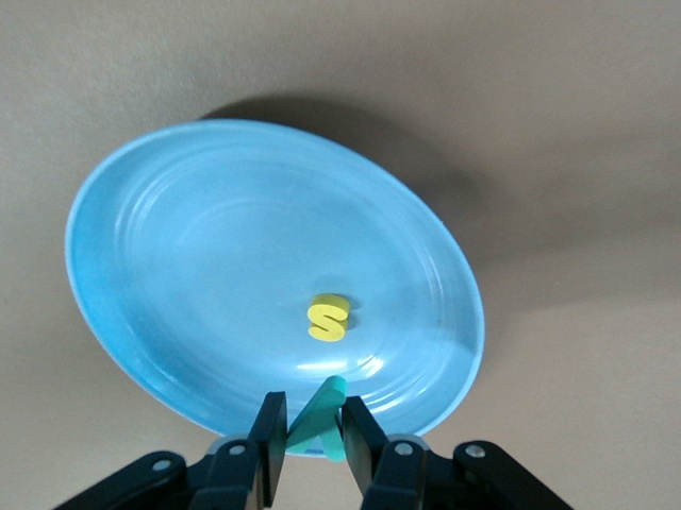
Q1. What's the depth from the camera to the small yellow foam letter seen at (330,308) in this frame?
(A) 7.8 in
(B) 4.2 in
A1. A

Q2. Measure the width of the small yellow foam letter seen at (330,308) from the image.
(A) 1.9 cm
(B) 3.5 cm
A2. A

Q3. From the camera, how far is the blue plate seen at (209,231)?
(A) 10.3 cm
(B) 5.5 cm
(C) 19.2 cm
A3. C

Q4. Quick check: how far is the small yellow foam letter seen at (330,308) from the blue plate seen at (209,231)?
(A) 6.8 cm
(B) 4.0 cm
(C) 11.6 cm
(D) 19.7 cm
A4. A

